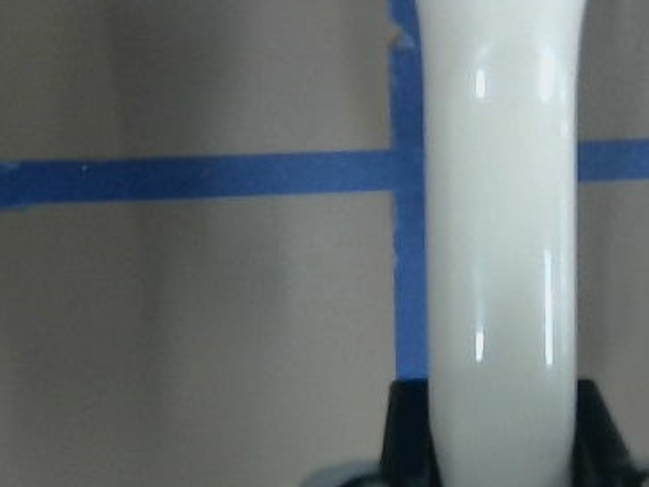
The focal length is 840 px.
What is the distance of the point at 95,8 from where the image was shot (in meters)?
0.176

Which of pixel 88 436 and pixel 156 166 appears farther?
pixel 88 436

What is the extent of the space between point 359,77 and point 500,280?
0.229ft

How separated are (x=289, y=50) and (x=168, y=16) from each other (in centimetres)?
2.5

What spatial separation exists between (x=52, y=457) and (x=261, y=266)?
75 mm

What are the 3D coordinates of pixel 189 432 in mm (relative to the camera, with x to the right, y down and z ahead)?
(-34, 48, 218)

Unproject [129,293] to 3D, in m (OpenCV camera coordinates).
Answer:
(-0.045, 0.012, 0.202)

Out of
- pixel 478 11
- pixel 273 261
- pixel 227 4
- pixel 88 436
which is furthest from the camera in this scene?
pixel 88 436

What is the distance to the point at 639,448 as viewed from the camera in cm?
21.9

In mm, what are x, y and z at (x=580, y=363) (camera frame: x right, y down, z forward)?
(65, 31, 208)

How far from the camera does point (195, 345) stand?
8.18 inches

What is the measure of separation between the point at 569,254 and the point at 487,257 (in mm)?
15

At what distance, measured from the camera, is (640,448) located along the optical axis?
21.9 centimetres

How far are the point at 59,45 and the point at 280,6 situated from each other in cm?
4.6

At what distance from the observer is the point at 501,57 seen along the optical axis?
0.408 feet

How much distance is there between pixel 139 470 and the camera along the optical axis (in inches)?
8.78

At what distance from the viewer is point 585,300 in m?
0.201

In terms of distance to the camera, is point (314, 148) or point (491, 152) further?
point (314, 148)

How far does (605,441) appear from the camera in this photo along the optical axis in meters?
0.130

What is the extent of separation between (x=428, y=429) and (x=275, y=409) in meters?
0.082

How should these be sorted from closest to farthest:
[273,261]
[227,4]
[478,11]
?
[478,11] < [227,4] < [273,261]

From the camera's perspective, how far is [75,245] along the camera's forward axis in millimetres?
198
